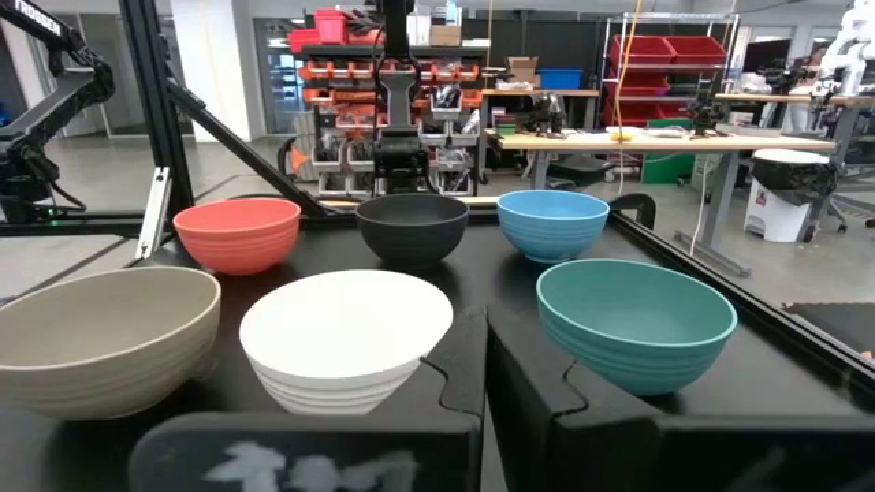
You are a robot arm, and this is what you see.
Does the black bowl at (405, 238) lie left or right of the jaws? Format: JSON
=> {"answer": "left"}
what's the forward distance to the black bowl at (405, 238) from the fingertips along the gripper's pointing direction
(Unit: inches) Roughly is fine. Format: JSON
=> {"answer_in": 16}
